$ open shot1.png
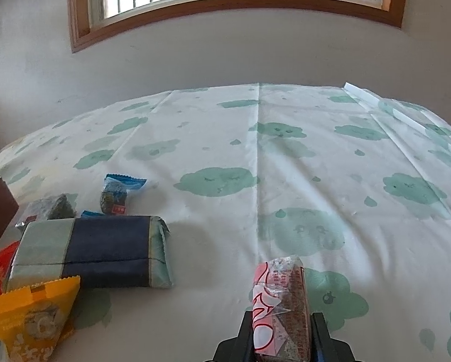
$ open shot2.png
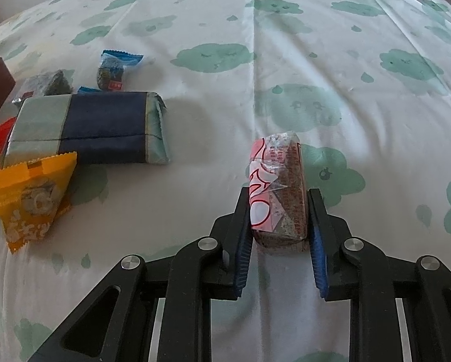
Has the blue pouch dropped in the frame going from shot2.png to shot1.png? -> Yes
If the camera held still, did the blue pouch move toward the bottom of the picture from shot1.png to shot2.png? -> No
